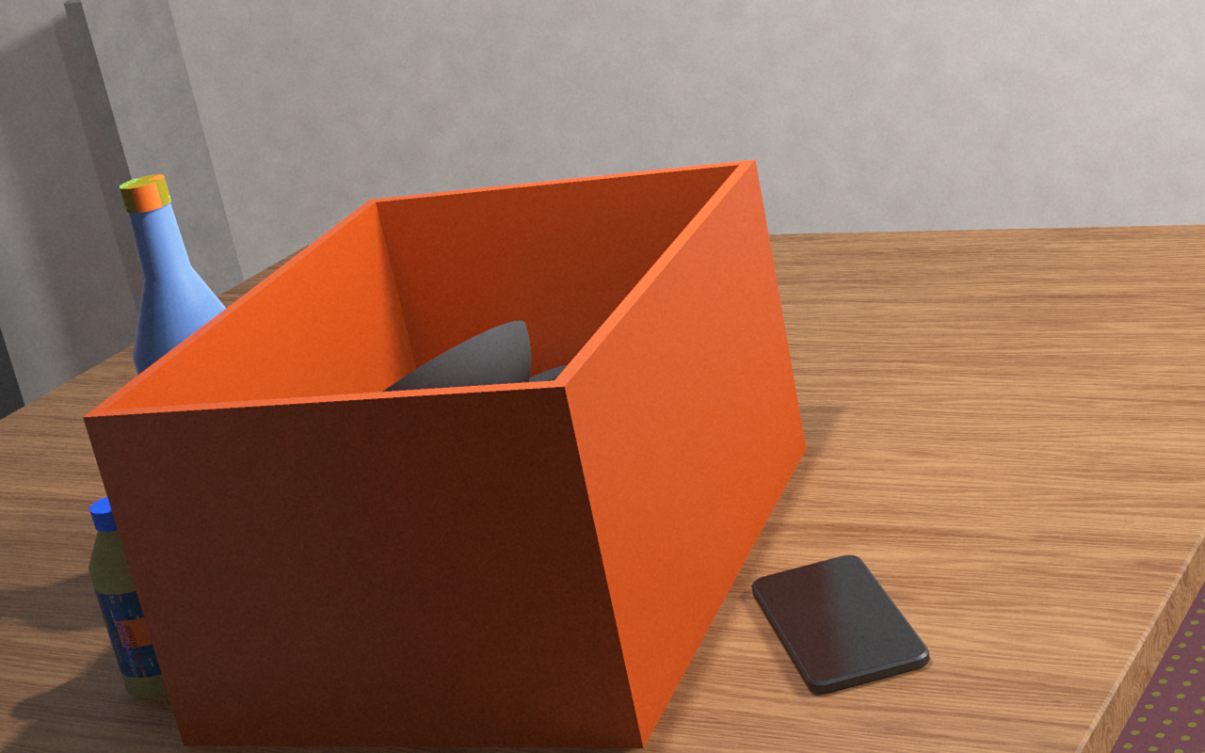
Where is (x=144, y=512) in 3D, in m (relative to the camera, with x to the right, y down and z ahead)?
(-0.266, 0.079, 1.188)

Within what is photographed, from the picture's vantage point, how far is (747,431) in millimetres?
1356

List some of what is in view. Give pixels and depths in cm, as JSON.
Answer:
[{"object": "phone", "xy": [839, 624], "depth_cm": 121.3}]

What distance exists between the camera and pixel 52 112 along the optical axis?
398.9cm

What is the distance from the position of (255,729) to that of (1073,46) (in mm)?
2515

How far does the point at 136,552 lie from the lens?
120.2 cm

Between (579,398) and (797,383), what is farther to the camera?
(797,383)

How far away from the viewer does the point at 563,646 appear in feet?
3.711

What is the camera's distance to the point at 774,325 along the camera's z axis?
4.694 ft

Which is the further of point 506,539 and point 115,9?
point 115,9

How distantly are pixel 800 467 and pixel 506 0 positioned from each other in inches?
91.73

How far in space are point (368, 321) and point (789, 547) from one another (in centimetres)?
36.1

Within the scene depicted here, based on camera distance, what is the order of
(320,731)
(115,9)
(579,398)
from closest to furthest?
(579,398) < (320,731) < (115,9)

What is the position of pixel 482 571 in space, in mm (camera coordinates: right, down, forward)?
(-66, 108, 1129)

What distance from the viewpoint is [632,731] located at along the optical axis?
1.139m

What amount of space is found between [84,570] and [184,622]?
358 millimetres

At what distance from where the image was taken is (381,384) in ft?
4.928

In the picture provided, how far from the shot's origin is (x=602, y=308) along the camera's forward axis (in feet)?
4.874
